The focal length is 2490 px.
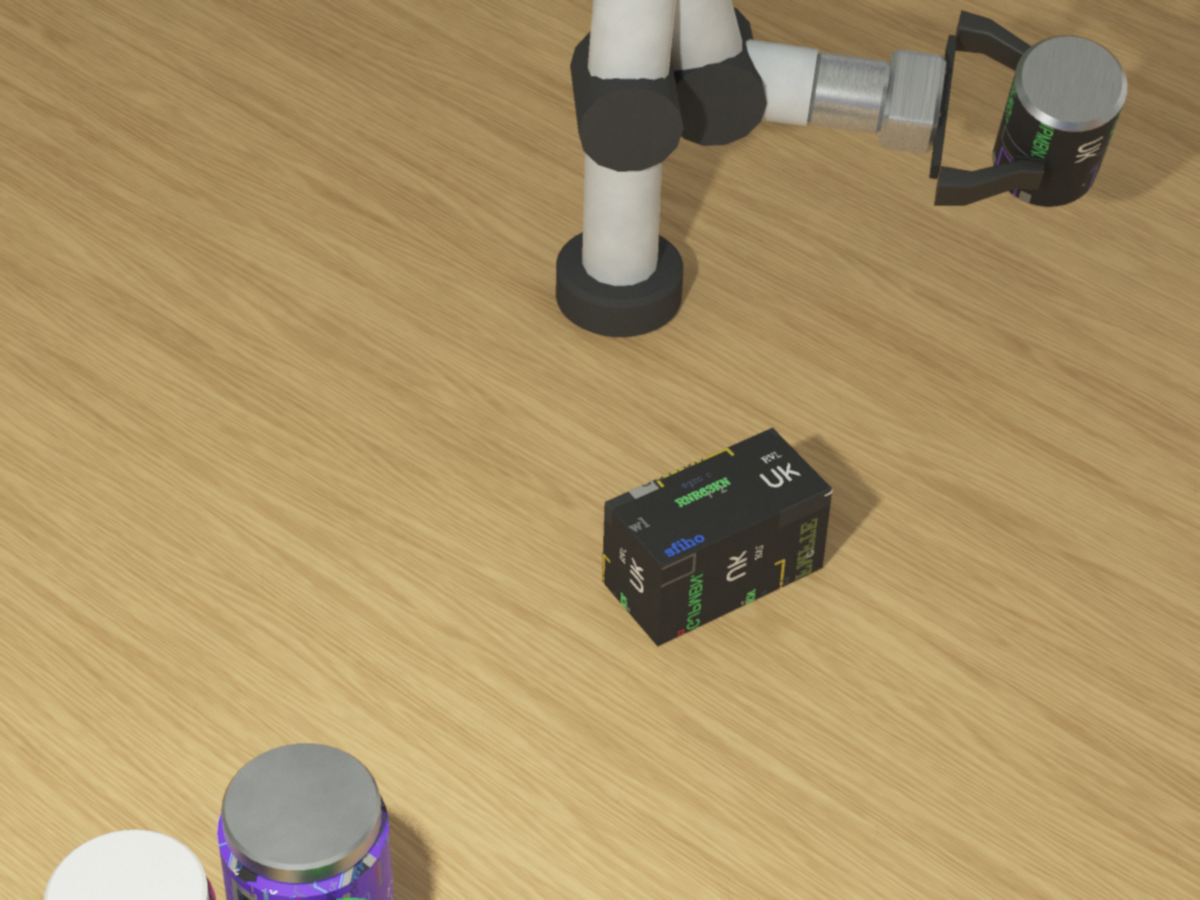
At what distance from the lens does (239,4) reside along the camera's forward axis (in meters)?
2.015

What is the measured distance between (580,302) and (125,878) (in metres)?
0.624

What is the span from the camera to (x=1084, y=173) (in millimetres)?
1684

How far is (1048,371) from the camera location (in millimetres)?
1723

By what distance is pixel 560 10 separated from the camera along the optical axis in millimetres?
2019

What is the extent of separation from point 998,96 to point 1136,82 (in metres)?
0.114

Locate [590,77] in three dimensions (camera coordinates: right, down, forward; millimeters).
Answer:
(-6, -242, 1619)

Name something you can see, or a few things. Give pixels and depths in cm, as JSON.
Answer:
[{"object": "can", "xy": [1062, 115], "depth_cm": 162.5}, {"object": "jar", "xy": [304, 828], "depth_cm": 126.6}]

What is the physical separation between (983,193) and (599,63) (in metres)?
0.275

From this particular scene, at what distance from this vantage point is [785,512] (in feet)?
4.992

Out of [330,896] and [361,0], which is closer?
[330,896]

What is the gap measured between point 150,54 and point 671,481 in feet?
2.208

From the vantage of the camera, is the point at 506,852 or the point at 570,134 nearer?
the point at 506,852

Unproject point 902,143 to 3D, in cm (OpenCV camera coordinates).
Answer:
(20.5, -20.8, 168.7)

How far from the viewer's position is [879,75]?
1671 millimetres

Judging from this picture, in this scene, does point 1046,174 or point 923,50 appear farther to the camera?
point 923,50

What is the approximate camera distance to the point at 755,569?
5.060 feet

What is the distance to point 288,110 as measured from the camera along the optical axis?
191.6 cm
